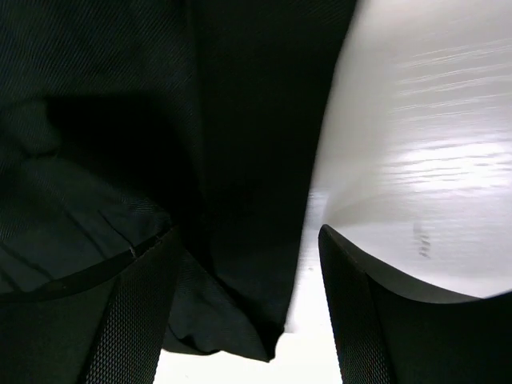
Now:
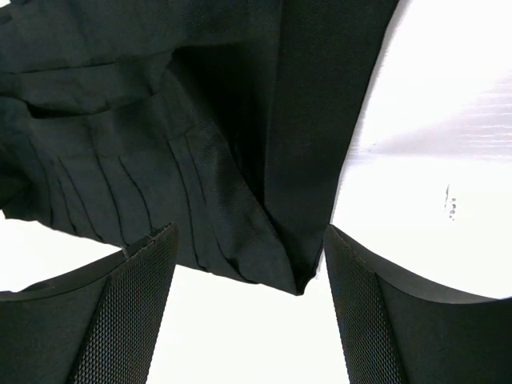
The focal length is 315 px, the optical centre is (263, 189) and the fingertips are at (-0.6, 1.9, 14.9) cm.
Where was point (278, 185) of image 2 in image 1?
[229, 255]
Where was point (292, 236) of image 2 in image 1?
[254, 303]
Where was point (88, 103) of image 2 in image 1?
out of view
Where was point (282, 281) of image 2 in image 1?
[249, 347]
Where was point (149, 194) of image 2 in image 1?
[59, 274]
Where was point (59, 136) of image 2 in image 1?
out of view
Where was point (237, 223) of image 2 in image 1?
[187, 302]
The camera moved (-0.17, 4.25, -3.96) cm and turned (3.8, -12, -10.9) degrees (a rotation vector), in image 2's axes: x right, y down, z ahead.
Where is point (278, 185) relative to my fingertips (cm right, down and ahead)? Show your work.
Same point in image 1: (229, 255)
Lens distortion: small
Corrected for the turn = (229, 255) rotated by (-3.8, 12, 10.9) degrees = (281, 275)
Parallax in y = 275 - 185 = 90 px
Pixels from centre = 275 - 189 = 86 px
Depth = (focal length · move down - pixels from centre · move ahead) / parallax = (315 · 4.25 - 86 · (-3.96)) / 90 = (1338.75 - (-340.56)) / 90 = 1679.31 / 90 = 18.7 cm
Right of the camera = (x - centre x) · depth / focal length = (278 - 263) · 18.7 / 315 = 0.9 cm
Down from the camera = (y - centre y) · depth / focal length = (185 - 189) · 18.7 / 315 = -0.2 cm
From the fingertips = (right, down, depth) - fingertips = (0.9, -0.2, 18.7) - (-0.6, 1.9, 14.9) = (1.5, -2.1, 3.8) cm
Between the fingers? no
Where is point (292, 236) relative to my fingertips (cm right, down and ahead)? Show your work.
Same point in image 1: (254, 303)
Lens distortion: small
Corrected for the turn = (254, 303) rotated by (-3.8, 12, 10.9) degrees = (296, 331)
Parallax in y = 331 - 236 = 95 px
Pixels from centre = 331 - 189 = 142 px
Depth = (focal length · move down - pixels from centre · move ahead) / parallax = (315 · 4.25 - 142 · (-3.96)) / 95 = (1338.75 - (-562.32)) / 95 = 1901.07 / 95 = 20.0 cm
Right of the camera = (x - centre x) · depth / focal length = (292 - 263) · 20.0 / 315 = 1.8 cm
Down from the camera = (y - centre y) · depth / focal length = (236 - 189) · 20.0 / 315 = 3.0 cm
From the fingertips = (right, down, depth) - fingertips = (1.8, 3.0, 20.0) - (-0.6, 1.9, 14.9) = (2.4, 1.1, 5.1) cm
Between the fingers? no
